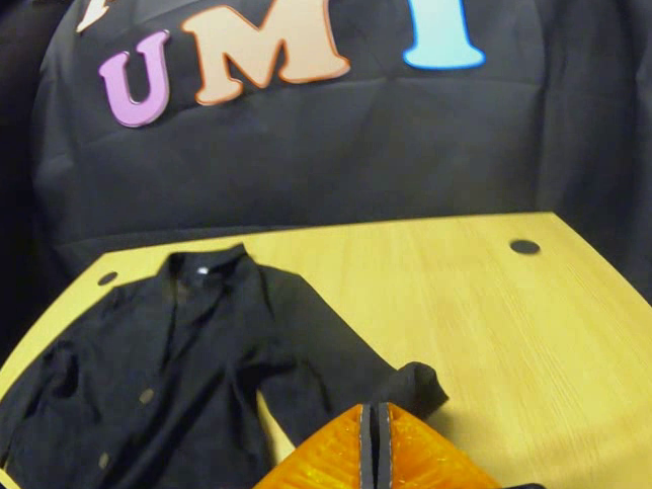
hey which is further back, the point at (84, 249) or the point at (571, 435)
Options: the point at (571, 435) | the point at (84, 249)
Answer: the point at (84, 249)
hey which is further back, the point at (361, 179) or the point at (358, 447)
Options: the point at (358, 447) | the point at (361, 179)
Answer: the point at (361, 179)
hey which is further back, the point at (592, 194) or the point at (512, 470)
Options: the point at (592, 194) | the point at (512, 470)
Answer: the point at (592, 194)
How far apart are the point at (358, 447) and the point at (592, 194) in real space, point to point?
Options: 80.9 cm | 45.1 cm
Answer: 80.9 cm
